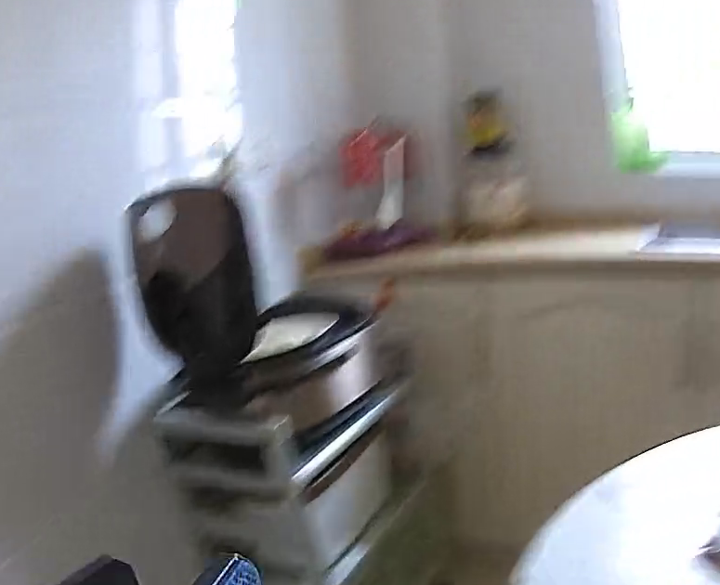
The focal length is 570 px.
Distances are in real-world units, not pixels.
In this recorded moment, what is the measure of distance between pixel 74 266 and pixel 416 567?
0.927 meters

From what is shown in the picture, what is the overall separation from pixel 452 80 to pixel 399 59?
0.534ft

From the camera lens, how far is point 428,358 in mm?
1216

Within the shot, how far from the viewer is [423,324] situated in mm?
1208

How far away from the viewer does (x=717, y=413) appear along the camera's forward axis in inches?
36.54

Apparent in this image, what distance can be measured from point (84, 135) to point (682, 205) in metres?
1.398

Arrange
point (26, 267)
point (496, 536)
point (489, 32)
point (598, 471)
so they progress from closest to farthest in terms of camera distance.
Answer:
point (26, 267)
point (598, 471)
point (496, 536)
point (489, 32)

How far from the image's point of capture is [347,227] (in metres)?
1.376

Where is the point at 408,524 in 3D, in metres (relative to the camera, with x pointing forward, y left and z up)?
(1.140, -0.091, -0.485)

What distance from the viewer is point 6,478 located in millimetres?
695

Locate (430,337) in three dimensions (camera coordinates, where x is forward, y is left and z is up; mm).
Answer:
(1203, -149, -95)

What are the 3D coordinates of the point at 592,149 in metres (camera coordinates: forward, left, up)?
(1.456, -0.610, 0.411)

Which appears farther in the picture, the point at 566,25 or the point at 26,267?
the point at 566,25

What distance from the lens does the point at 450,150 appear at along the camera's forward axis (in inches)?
58.82

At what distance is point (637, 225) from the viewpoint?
1387mm

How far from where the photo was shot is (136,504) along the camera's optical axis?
0.890m

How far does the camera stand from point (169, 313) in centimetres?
80.8

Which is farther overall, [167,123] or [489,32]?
[489,32]

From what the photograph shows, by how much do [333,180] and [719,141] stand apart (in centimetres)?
106.2

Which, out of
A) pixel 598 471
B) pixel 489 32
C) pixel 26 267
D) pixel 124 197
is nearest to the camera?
pixel 26 267

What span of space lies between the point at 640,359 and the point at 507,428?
1.066 ft

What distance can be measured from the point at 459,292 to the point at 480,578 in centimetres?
72.7

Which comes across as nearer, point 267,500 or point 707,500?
point 707,500
